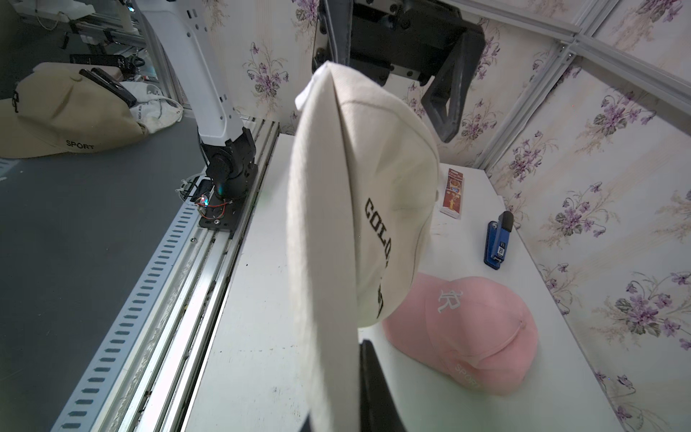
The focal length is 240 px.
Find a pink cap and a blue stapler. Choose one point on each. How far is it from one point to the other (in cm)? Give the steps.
Pink cap: at (467, 329), depth ≈ 38.2 cm
Blue stapler: at (497, 240), depth ≈ 58.7 cm
Difference across the image ≈ 20.6 cm
Depth difference = 58.7 − 38.2 = 20.5 cm
Distance = √(difference across the image² + depth difference²) = √(20.6² + 20.5²) = 29.1 cm
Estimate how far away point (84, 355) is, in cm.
33.5
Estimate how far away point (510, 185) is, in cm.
77.7
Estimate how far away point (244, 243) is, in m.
0.492
